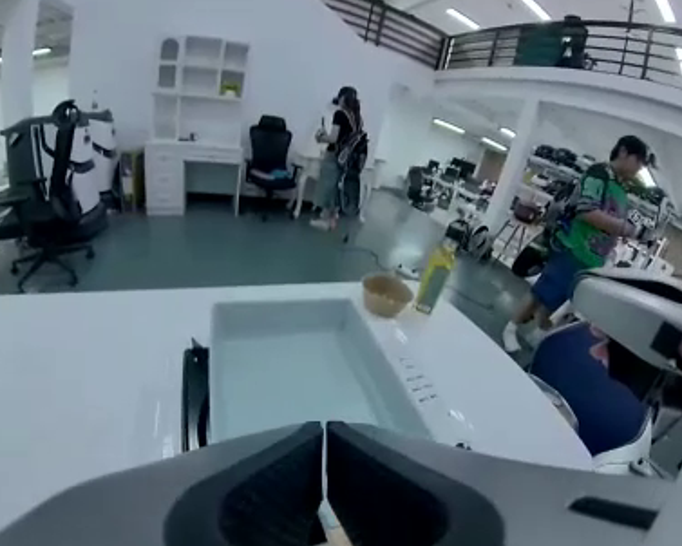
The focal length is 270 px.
Distance, point (145, 205) to point (183, 266)?
1. 3.73 meters
2. 2.28 meters
3. 1.39 meters
4. 0.85 meters
3
Depth reading at point (234, 75)?
1. 5.32 meters
2. 2.51 meters
2
Depth of point (169, 120) from the viewer?
1. 2.47 meters
2. 0.73 meters
3. 0.39 meters
4. 1.34 meters
1
What's the distance from my viewpoint to point (402, 40)?
1. 0.60 meters
2. 2.18 meters
3. 1.14 meters
4. 4.15 meters
4
How far is point (183, 266) from me, looking through this camera?
1. 1.90 meters
2. 1.05 meters
1
If I'm looking through this camera, how far away is point (145, 205)?
1. 10.05 meters
2. 6.40 meters
3. 4.07 meters
4. 2.59 meters
4
Taking depth into account, what's the distance between point (275, 65) and point (179, 165)?
1. 3.47 meters
2. 1.60 meters
3. 7.54 meters
4. 16.35 meters
2
